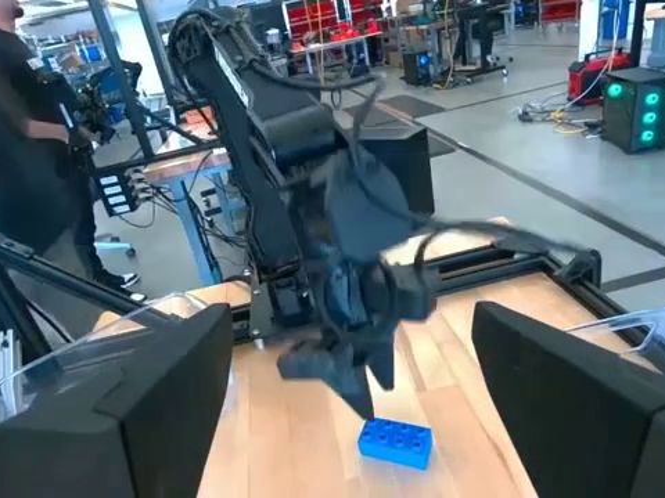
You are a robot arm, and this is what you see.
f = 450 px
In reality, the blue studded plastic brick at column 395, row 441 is 3.6 cm wide.
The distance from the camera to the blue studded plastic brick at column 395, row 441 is 42.1 cm.
